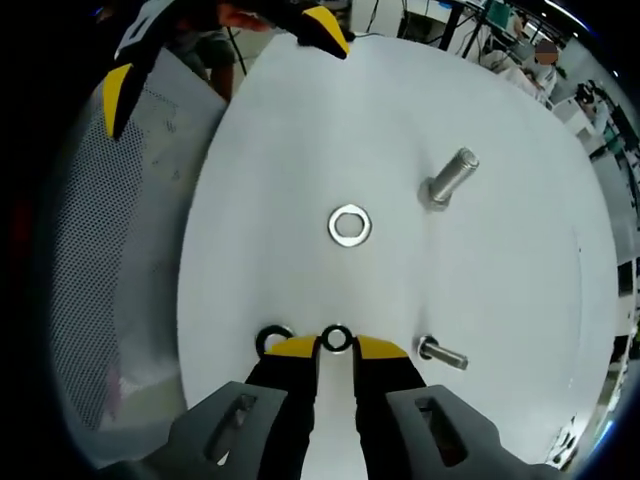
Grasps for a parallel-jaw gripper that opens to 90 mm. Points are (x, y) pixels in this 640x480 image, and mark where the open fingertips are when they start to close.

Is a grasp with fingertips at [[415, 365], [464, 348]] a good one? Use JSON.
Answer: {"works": true}

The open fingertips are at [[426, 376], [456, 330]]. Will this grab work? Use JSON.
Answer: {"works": true}

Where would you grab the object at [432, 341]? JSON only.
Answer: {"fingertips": [[425, 368], [456, 338]]}

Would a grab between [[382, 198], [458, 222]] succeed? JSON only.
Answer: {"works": false, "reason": "misses"}

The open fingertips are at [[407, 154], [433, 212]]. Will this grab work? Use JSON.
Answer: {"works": false, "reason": "misses"}

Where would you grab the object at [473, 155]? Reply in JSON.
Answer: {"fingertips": [[433, 159], [468, 196]]}

